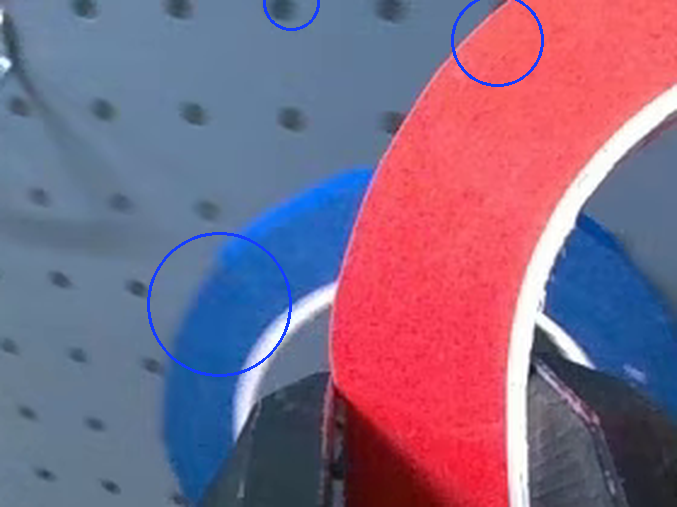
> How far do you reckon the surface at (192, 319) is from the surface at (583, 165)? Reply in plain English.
They're about 12.6 cm apart.
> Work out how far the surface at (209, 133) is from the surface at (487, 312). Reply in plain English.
Approximately 15.6 cm.
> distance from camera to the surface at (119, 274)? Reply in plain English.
26.6 cm, roughly.
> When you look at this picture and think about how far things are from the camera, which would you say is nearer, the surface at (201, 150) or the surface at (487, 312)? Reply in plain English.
The closer one is the surface at (487, 312).
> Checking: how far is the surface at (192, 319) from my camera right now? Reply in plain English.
About 20.7 cm from the camera.
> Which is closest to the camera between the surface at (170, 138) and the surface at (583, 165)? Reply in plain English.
Going with the surface at (583, 165).
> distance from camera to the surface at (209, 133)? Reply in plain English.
Looks like 23.8 cm.
